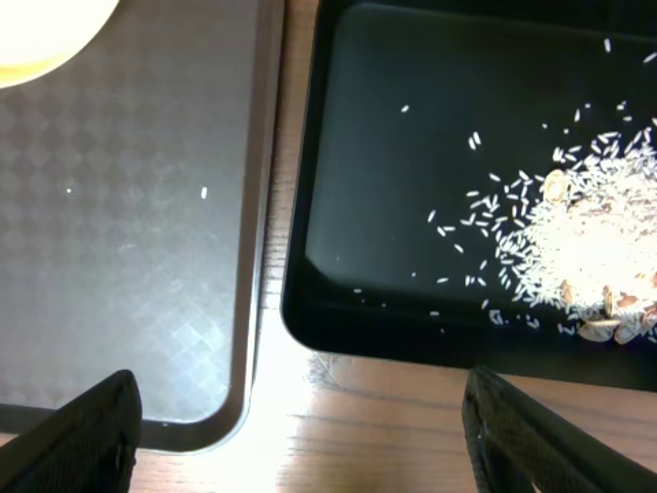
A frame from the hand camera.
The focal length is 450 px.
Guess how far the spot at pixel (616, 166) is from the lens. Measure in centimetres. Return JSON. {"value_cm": 25.3}
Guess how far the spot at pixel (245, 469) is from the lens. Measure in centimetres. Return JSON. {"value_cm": 31.4}
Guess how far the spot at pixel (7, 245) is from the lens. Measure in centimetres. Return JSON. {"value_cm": 25.3}
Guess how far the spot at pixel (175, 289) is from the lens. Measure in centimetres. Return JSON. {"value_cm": 26.7}
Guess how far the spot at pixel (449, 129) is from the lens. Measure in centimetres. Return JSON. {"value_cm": 24.4}
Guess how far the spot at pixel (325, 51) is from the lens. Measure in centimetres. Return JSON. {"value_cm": 22.6}
